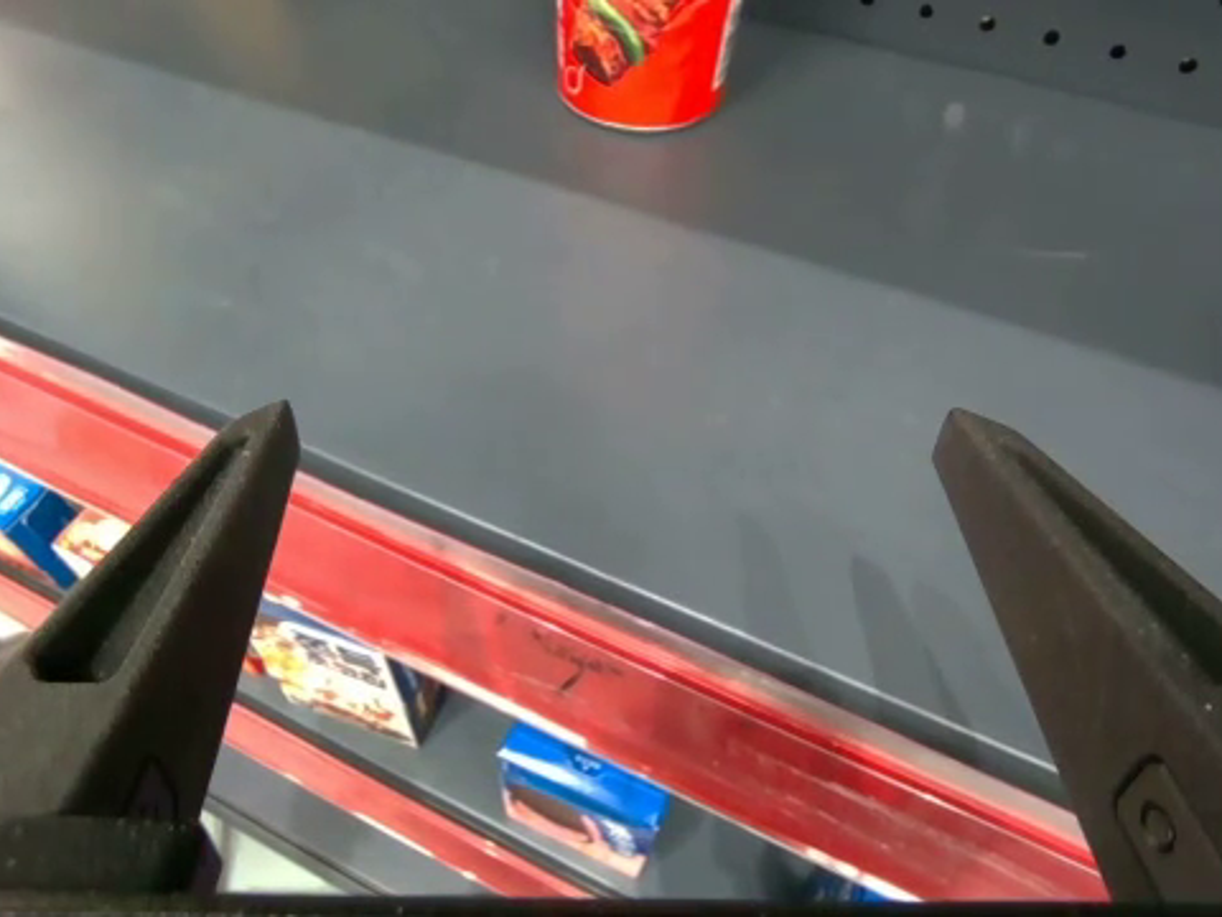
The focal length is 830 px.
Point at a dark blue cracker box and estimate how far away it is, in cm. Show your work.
Position in the image: (576, 798)
Edges: (502, 764), (656, 836)
Span in pixels = √((656 − 502)² + (836 − 764)²) = 170 px
Real span ≈ 8.4 cm
Depth = focal length × real span ÷ span in pixels = 830 × 8.4 ÷ 170 = 41.0 cm
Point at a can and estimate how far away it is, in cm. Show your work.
Position in the image: (645, 49)
Edges: (558, 66), (726, 66)
Span in pixels = 726 − 558 = 168 px
Real span ≈ 5.7 cm
Depth = focal length × real span ÷ span in pixels = 830 × 5.7 ÷ 168 = 28.2 cm
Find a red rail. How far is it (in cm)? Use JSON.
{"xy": [869, 803], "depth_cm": 17.4}
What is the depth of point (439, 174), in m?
0.27
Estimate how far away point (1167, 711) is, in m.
0.07
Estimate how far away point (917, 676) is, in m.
0.18
